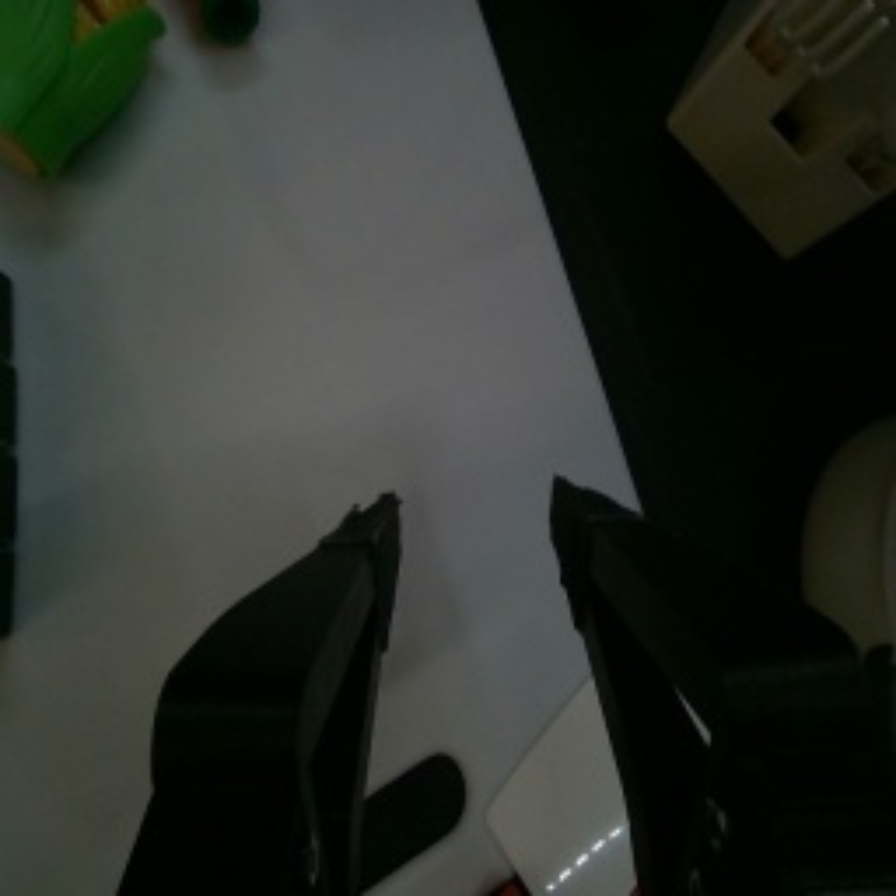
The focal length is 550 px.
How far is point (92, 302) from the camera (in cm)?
18.5
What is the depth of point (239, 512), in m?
0.18
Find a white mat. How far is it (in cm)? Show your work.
Position in the image: (316, 316)
Edges: (19, 448), (621, 448)
Size in pixels = 621 - 19 = 602 px
Physical size ≈ 21.0 cm
Depth = focal length × physical size / size in pixels = 550 × 21.0 / 602 = 19.2 cm
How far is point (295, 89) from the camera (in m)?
0.21
